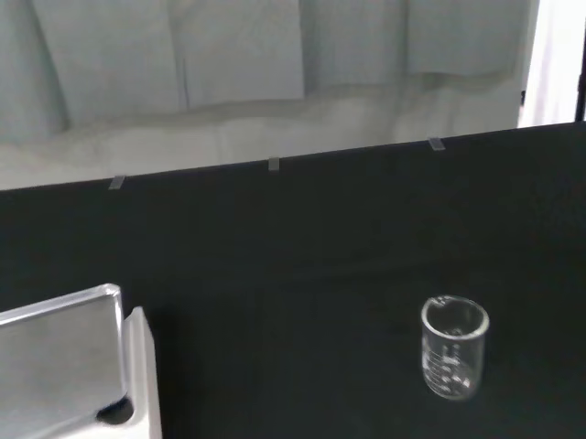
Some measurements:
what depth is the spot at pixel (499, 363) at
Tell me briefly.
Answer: 527 mm, roughly.
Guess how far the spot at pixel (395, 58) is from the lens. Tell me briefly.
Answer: Roughly 1102 mm.
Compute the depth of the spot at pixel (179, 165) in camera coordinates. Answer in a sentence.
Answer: I'd estimate 1232 mm.
